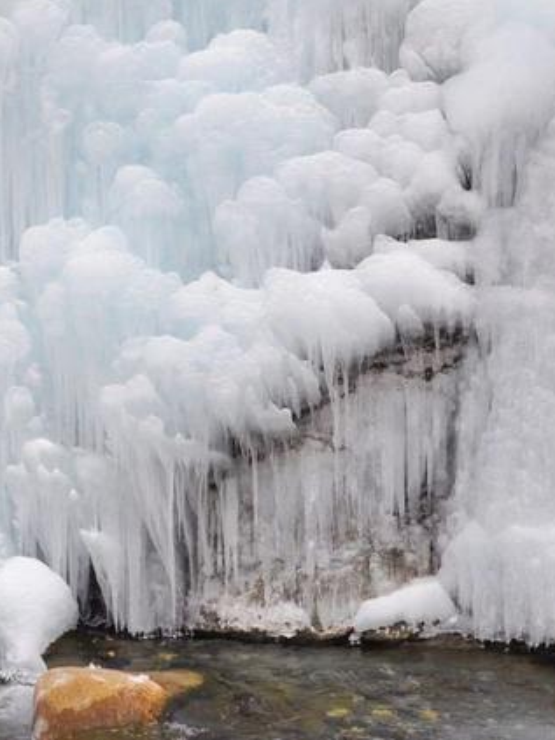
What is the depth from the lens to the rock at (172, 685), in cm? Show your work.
Edges: (153, 681), (204, 677)
True size across the line of sight ≈ 22.0 cm
Apparent size = √((204 - 153)² + (681 - 677)²) = 51 px
Focal length ≈ 1190 px
Distance = focal length · true size / apparent size = 1190 · 22.0 / 51 = 513.3 cm
